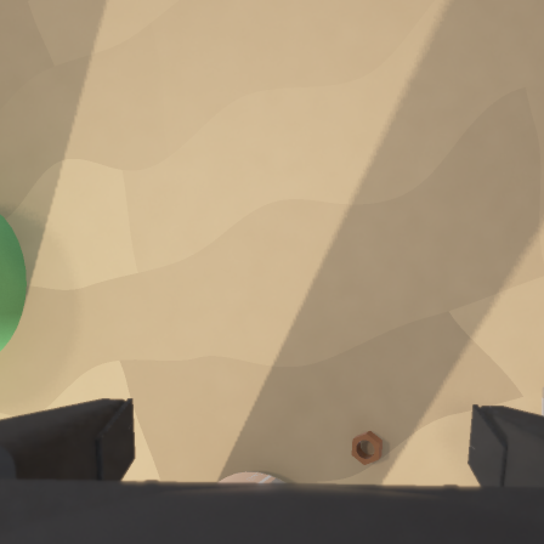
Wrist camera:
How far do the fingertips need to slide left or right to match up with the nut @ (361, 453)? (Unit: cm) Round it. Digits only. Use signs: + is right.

2

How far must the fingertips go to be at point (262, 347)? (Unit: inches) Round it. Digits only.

4

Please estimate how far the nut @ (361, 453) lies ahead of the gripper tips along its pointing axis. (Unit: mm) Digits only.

76

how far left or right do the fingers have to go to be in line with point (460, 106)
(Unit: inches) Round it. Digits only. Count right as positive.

2

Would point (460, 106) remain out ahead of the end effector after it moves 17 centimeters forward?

nope

